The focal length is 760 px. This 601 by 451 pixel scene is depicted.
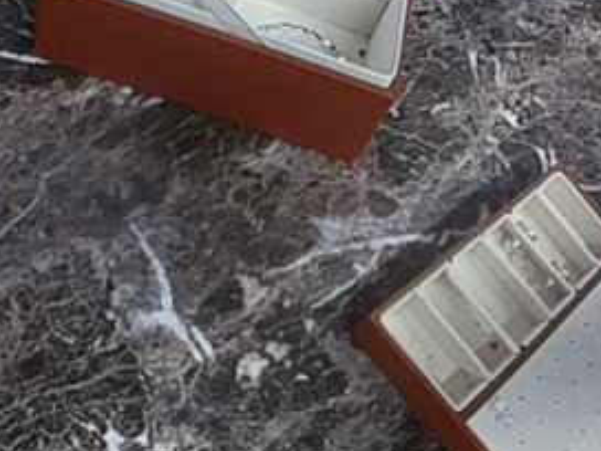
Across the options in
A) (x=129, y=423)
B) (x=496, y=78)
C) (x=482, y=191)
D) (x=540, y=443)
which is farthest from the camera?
(x=496, y=78)

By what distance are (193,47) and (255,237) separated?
0.300ft

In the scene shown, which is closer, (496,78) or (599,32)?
(496,78)

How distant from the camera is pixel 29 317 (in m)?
0.302

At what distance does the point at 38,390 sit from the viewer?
28.9 cm

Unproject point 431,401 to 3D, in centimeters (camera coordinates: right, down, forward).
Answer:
(5.7, 7.6, 31.9)

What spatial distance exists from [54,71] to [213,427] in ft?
0.623

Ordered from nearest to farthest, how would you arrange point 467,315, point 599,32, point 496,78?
1. point 467,315
2. point 496,78
3. point 599,32

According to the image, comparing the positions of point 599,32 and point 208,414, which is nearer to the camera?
point 208,414

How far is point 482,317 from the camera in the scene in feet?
1.122

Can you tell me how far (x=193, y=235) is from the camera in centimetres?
34.2

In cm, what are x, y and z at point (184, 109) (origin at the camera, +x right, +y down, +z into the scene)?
(-5.8, -5.7, 37.1)

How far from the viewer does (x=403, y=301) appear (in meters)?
0.330

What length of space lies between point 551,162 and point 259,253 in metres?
0.192

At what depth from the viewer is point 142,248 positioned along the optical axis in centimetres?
33.1

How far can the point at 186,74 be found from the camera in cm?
35.2

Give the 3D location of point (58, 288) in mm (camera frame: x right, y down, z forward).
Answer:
(-103, 27, 311)

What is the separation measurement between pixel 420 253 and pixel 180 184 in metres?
0.122

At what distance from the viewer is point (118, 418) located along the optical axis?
29.3 cm

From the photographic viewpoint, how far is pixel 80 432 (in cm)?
28.7

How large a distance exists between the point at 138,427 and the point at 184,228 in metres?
0.094

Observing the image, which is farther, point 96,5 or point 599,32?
point 599,32

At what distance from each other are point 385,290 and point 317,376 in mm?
57
